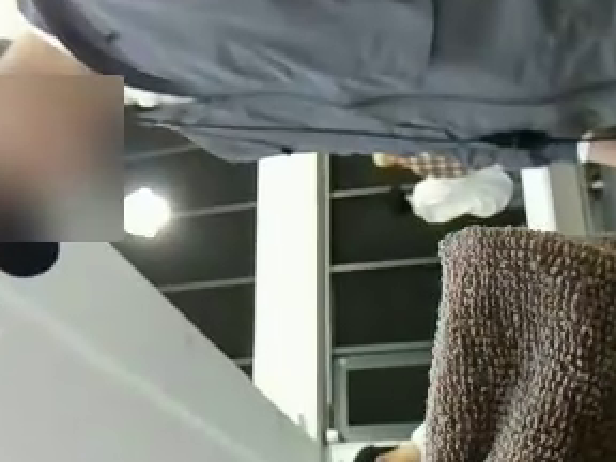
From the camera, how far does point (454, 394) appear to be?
12.5 cm

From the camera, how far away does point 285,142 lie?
78.7cm

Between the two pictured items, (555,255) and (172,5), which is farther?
(172,5)

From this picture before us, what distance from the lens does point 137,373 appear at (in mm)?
3426

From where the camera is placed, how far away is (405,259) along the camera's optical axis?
676.2 centimetres

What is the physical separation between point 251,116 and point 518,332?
2.138 ft

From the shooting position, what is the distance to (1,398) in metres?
2.43

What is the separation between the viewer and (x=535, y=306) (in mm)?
118

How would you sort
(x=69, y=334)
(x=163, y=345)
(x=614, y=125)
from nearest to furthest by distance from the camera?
(x=614, y=125), (x=69, y=334), (x=163, y=345)

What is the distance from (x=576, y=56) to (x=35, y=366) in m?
2.45

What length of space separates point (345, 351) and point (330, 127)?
5.95 m

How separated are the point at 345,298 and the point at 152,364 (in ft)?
10.86

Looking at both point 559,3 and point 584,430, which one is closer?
point 584,430

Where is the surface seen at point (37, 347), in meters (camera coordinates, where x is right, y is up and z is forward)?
(-0.981, -0.399, 2.689)

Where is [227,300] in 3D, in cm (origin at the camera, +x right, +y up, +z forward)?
(-66.6, -56.7, 643.1)

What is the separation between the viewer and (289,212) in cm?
676.4

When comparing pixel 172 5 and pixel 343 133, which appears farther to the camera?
pixel 343 133

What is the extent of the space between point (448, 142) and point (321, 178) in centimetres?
634.5

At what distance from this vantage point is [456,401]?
12.4 cm

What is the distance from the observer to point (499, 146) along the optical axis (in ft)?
2.53

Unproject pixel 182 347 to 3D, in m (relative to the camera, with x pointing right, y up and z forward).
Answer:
(-0.649, -0.592, 3.963)

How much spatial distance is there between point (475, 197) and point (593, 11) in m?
5.17

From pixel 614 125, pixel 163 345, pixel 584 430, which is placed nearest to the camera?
pixel 584 430
